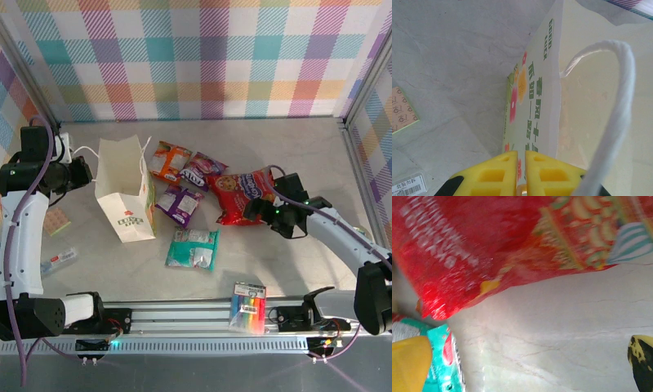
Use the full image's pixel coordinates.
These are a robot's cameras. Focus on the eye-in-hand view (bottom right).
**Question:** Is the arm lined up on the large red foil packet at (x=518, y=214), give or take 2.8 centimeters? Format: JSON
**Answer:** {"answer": false}

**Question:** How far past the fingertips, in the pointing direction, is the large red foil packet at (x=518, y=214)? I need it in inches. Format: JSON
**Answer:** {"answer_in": 1.5}

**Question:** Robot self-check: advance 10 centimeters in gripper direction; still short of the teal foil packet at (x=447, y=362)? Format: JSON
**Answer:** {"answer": false}

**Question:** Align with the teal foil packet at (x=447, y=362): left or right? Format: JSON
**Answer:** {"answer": "left"}

